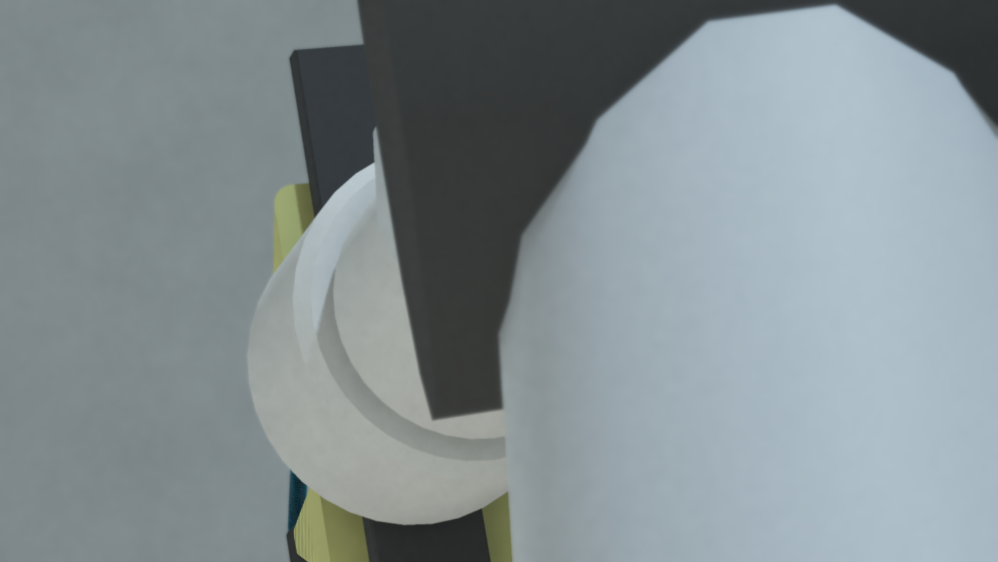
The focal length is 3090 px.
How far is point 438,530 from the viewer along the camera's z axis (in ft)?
1.889

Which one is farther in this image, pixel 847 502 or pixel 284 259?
pixel 284 259

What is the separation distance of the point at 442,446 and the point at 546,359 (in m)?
0.181

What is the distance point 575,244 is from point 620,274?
0.011 metres

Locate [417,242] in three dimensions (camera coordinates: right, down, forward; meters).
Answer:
(-0.010, -0.004, 0.364)

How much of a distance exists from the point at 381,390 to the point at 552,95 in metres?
0.170

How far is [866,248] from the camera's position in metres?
0.338

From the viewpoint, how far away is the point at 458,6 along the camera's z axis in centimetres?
35.7

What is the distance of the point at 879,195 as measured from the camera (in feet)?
1.127

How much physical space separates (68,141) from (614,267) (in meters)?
1.433

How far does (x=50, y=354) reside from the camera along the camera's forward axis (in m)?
1.704

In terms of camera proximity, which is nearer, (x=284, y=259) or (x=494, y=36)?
(x=494, y=36)

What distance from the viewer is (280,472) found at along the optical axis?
1.678 m

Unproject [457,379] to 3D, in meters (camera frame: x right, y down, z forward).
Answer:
(-0.005, 0.012, 0.380)

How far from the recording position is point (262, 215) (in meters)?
1.736

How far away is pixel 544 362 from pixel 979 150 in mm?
57

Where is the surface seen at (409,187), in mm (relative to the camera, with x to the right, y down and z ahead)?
(-10, -11, 363)

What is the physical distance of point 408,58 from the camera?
1.171 feet

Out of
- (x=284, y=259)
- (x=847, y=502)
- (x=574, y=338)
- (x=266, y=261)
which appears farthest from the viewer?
(x=266, y=261)

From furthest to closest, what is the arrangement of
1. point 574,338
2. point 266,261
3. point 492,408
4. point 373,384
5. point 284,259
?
point 266,261
point 284,259
point 373,384
point 492,408
point 574,338

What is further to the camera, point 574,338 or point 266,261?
point 266,261

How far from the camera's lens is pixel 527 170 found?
0.360 metres

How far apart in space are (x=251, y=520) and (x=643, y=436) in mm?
1351
